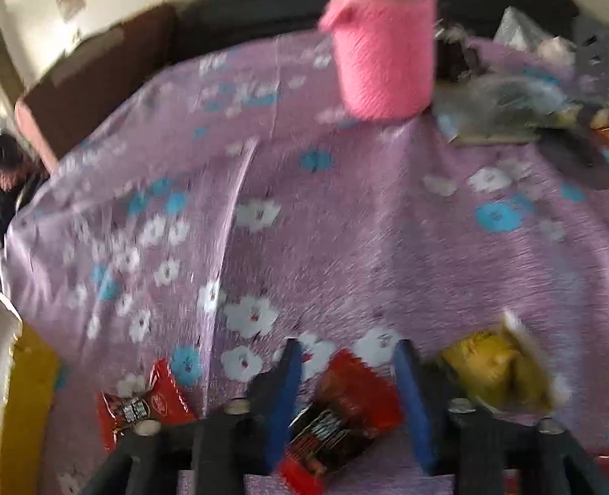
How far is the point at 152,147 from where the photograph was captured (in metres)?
0.302

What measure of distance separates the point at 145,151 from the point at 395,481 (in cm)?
35.6

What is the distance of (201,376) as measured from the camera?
14.1 centimetres

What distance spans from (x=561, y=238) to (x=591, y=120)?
132 mm

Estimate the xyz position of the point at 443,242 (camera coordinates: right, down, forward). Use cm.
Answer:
(7.3, -0.3, 15.3)

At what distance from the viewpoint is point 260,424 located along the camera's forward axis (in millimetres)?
73

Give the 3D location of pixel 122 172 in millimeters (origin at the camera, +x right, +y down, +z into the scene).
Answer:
(-196, -81, 285)

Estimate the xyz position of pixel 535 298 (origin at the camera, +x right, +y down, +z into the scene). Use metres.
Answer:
(0.112, 0.024, 0.120)

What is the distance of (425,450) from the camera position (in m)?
0.061

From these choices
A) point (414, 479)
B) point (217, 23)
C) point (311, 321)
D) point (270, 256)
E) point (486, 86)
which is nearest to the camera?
point (414, 479)

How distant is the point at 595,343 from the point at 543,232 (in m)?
0.071

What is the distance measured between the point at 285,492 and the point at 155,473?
0.076 meters

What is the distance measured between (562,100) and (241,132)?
29.0 cm

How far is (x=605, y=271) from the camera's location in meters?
0.112

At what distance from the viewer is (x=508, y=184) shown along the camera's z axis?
164 mm

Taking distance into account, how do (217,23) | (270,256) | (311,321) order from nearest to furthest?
(311,321), (270,256), (217,23)

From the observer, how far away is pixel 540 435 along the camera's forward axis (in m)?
0.051

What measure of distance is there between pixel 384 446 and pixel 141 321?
0.498 ft

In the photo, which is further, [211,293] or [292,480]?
[211,293]

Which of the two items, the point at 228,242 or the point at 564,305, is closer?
the point at 564,305

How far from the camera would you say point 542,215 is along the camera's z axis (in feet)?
0.480

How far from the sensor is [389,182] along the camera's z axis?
0.608 ft
